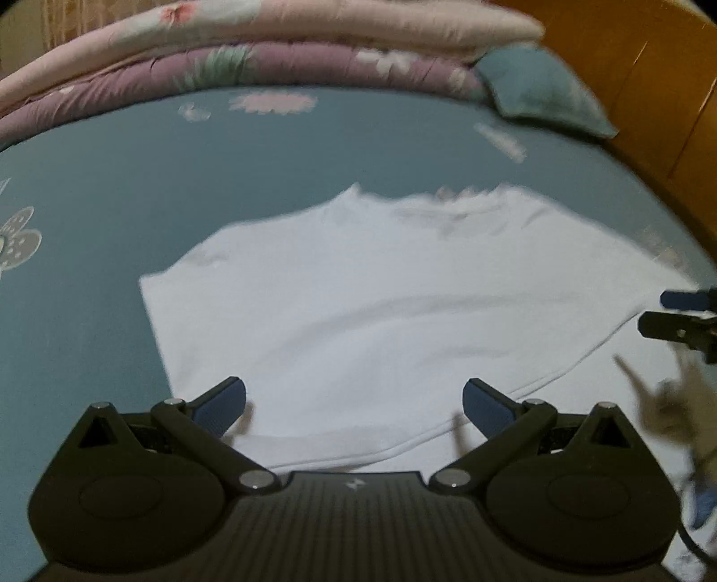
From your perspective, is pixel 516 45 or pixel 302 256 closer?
pixel 302 256

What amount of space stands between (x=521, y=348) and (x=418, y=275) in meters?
0.089

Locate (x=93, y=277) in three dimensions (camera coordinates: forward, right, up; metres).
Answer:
(0.195, -0.198, 0.019)

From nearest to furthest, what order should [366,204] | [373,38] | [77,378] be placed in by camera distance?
[77,378]
[366,204]
[373,38]

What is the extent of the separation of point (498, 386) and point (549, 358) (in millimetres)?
53

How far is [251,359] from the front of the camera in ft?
0.568

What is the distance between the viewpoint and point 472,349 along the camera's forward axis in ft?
0.652

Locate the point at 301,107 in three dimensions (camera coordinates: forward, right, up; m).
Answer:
(0.460, -0.086, 0.310)

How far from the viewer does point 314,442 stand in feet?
0.492

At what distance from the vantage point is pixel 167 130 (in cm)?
37.7

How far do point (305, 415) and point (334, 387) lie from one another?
0.073ft

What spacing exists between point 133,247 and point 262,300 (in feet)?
0.418

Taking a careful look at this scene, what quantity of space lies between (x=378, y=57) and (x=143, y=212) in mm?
595

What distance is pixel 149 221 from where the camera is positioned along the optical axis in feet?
0.792

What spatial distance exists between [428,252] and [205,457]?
22.0 centimetres

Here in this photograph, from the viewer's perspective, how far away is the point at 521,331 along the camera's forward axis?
21.4 centimetres

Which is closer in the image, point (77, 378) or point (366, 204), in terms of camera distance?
point (77, 378)

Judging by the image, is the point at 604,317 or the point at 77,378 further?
the point at 604,317

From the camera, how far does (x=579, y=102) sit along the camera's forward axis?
23.19 inches

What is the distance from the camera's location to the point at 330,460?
0.478 feet

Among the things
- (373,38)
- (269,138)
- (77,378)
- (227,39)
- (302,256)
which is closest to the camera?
(77,378)

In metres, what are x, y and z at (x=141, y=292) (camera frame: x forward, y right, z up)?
(0.193, -0.144, 0.007)

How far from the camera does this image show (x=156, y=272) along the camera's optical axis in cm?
20.6
